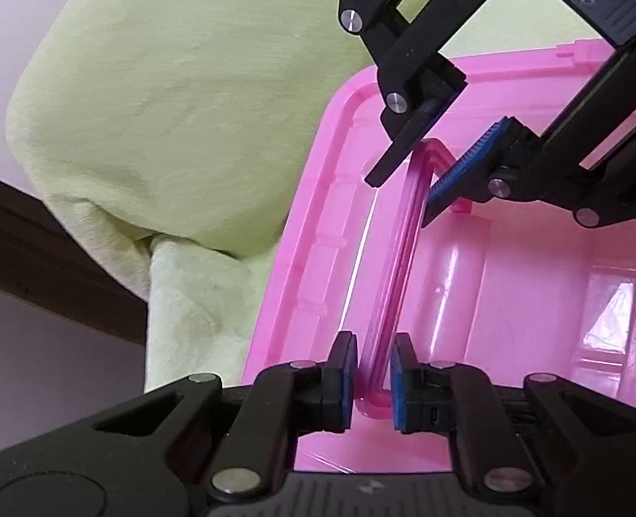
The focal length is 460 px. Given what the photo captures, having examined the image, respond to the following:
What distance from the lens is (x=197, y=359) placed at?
1.565 ft

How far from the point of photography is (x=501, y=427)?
75mm

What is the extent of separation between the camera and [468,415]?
8.1 centimetres

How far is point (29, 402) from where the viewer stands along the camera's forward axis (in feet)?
5.150

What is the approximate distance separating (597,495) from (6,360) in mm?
2196

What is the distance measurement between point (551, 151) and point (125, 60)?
57.7 cm

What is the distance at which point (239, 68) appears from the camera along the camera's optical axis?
0.559m

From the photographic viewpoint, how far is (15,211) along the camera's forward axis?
7.515ft

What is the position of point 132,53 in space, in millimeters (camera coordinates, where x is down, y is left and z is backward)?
(-261, 250, -531)

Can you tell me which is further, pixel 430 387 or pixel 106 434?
pixel 430 387

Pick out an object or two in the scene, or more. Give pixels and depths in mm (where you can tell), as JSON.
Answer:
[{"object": "light green cloth", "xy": [176, 82], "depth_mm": 555}, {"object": "pink plastic basket", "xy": [501, 303]}, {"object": "dark wooden strip", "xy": [1, 235], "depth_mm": 2238}]

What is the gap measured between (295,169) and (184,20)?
0.261 metres

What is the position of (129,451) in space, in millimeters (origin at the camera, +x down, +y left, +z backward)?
(32, 33, -69)

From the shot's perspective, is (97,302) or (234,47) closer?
(234,47)

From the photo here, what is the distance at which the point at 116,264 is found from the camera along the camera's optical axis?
675mm

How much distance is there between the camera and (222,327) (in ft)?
1.901

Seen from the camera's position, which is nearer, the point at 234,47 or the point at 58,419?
the point at 234,47
